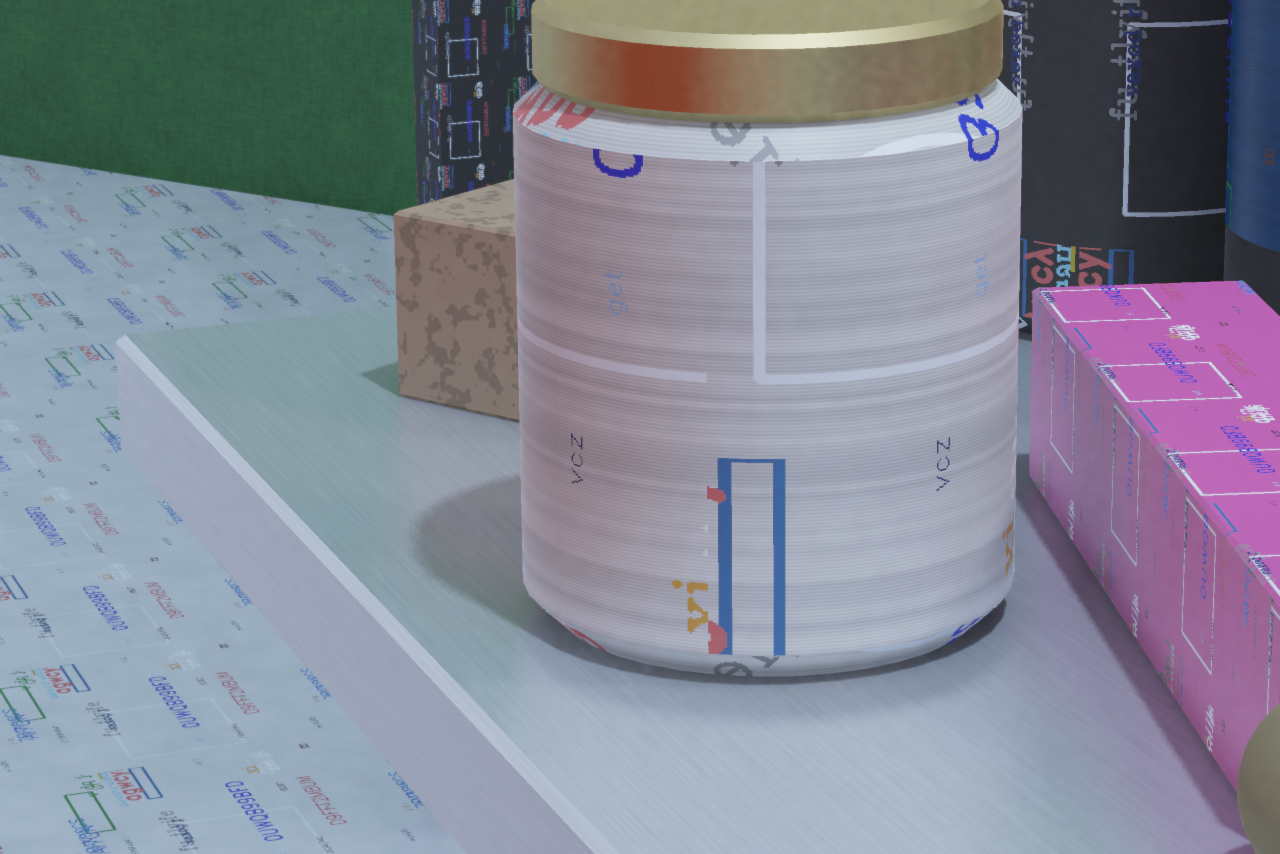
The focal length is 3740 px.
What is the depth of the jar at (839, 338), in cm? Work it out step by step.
Real span ~ 8.7 cm
Opposite edges: (518, 338), (1017, 338)
Span in the image = 1017 - 518 = 499 px
Depth = focal length * real span / span in the image = 3740 * 8.7 / 499 = 65.2 cm
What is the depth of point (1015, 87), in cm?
84.1
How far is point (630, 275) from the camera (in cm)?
62.7
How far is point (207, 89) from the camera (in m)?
4.597
